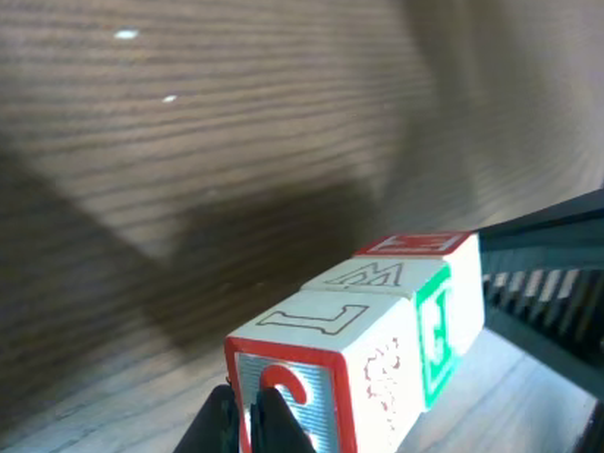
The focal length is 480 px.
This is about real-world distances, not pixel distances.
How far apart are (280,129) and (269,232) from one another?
0.033m

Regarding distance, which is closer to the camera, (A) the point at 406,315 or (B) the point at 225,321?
(A) the point at 406,315

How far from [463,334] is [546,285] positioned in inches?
1.90

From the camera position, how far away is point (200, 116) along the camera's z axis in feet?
0.419

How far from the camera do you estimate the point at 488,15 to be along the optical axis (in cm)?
28.8

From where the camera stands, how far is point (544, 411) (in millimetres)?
355

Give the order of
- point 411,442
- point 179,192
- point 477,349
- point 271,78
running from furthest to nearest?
point 477,349 > point 411,442 > point 271,78 > point 179,192

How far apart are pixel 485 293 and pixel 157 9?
0.449 ft

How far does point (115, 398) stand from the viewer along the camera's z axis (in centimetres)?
10.6

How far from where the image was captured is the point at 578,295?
16.5 cm

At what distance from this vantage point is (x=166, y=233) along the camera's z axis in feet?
0.388

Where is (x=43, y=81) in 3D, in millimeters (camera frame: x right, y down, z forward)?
(-55, -31, 96)

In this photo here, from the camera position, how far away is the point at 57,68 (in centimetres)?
9.8

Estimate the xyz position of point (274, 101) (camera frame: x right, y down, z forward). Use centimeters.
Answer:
(-0.9, -3.9, 15.0)

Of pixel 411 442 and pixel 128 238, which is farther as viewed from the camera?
pixel 411 442

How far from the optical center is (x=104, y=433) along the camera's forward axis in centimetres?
10.3

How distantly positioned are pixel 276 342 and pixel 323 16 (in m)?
0.125

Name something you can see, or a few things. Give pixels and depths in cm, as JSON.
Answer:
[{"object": "blocks", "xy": [383, 352], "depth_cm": 9.9}]
